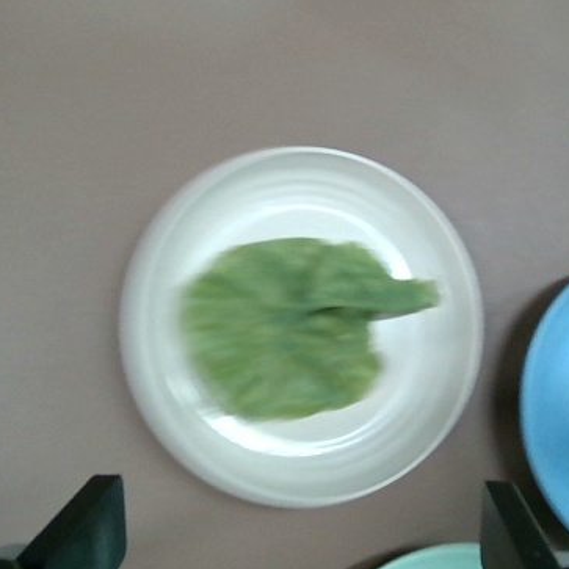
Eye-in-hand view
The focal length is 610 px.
Is the green lettuce leaf at (276,318) left or right of the robot hand?
(1) left (2) right
(1) left
how far forward along the gripper's axis is the green lettuce leaf at (276,318) relative to the finger tips
(1) 4.9 cm (2) 7.6 cm (3) 11.8 cm (4) 18.5 cm
(4) 18.5 cm
